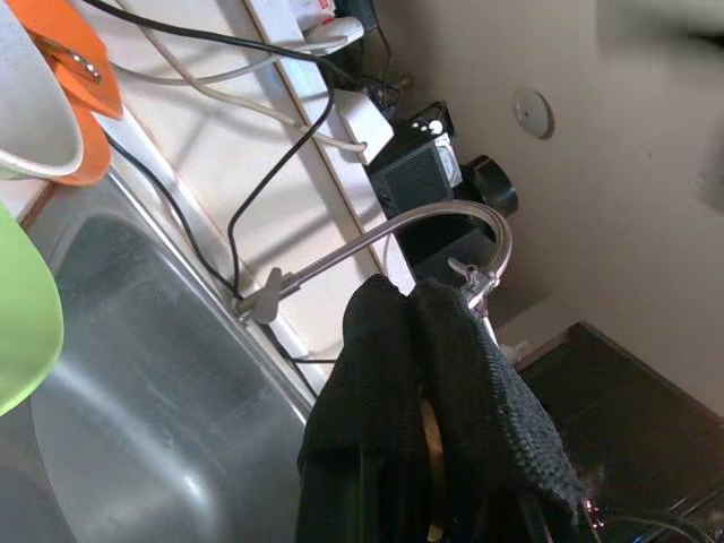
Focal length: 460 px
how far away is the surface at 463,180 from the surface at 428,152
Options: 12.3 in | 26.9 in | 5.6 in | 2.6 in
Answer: 5.6 in
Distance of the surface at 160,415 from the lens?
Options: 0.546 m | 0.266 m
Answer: 0.546 m
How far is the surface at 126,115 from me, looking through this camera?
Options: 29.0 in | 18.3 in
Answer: 18.3 in
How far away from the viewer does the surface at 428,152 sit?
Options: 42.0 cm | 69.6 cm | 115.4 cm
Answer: 69.6 cm
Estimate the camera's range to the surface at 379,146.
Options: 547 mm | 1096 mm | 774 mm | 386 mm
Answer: 547 mm
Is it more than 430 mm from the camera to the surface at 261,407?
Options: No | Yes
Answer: Yes
